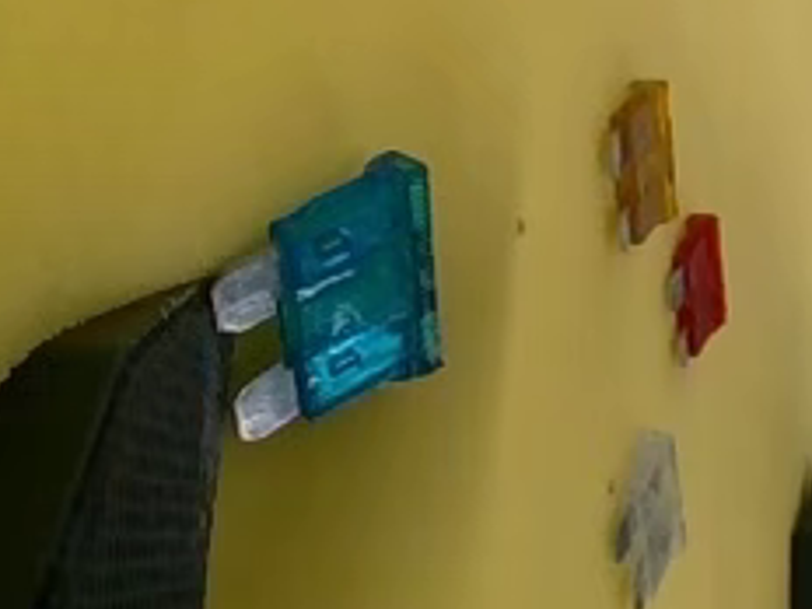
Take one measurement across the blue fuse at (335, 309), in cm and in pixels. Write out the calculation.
Physical size ≈ 1.4 cm
Endpoints: (296, 211), (366, 387)
Size in pixels = √((366 - 296)² + (387 - 211)²) = 189 px
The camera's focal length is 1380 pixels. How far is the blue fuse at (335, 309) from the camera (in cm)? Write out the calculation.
Depth = focal length · physical size / size in pixels = 1380 · 1.4 / 189 = 10.2 cm
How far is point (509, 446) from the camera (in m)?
0.141
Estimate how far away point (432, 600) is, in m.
0.123
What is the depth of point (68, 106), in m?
0.083
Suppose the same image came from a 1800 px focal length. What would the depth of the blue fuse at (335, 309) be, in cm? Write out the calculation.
Depth = focal length · physical size / size in pixels = 1800 · 1.4 / 189 = 13.3 cm
